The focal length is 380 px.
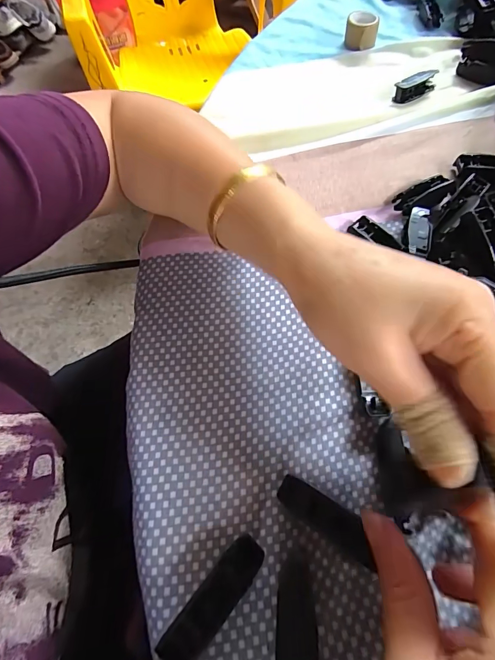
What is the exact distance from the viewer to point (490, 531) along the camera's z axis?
151mm

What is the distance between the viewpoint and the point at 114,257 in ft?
4.091

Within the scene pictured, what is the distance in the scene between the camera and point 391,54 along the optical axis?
33.9 centimetres

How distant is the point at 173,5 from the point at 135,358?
1.334m

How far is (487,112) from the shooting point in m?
0.304

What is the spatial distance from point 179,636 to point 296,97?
445 millimetres

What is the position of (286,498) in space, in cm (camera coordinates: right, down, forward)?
(2.1, 8.3, 21.4)

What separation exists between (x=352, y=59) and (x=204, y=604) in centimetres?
44.2

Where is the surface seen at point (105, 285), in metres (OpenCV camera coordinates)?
(-0.434, -0.152, 1.189)

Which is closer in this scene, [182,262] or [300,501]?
[300,501]

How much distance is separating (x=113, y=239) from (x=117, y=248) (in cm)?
3.4

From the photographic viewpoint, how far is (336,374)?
237mm

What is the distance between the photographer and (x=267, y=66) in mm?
352

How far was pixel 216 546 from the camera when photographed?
0.707 ft

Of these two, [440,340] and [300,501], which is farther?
[300,501]

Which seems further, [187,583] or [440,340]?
[187,583]

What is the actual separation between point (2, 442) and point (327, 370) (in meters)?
0.181

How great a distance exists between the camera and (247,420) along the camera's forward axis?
23.4cm

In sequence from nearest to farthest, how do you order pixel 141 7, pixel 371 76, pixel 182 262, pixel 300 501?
1. pixel 300 501
2. pixel 182 262
3. pixel 371 76
4. pixel 141 7

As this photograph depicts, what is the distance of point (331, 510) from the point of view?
20.4cm

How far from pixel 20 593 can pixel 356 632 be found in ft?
0.568

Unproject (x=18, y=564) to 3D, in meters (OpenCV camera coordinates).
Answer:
(-0.118, 0.117, 0.232)

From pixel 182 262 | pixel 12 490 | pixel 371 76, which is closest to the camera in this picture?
pixel 12 490
